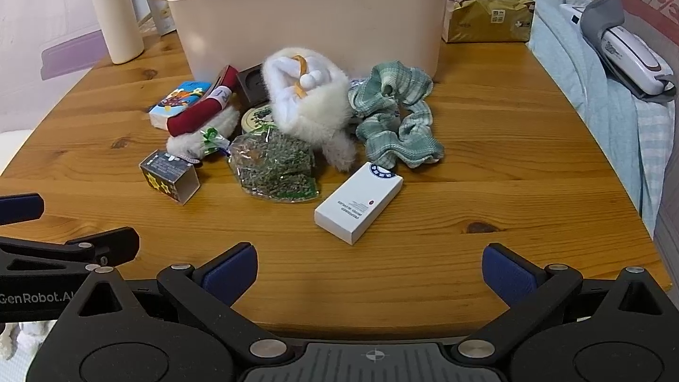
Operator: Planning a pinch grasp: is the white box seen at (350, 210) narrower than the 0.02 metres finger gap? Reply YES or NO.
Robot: NO.
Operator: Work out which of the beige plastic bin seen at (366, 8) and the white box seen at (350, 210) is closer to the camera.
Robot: The white box.
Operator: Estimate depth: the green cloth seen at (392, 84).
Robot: Approximately 25.8 centimetres.
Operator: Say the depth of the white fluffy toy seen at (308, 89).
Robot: Approximately 25.7 centimetres.
